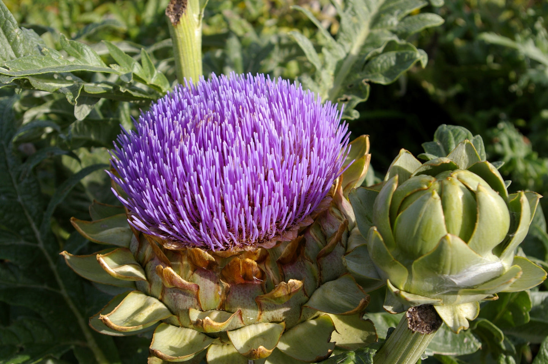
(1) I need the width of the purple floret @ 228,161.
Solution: Probably around 10.5 cm.
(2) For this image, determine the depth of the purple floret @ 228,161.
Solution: Looks like 31.0 cm.
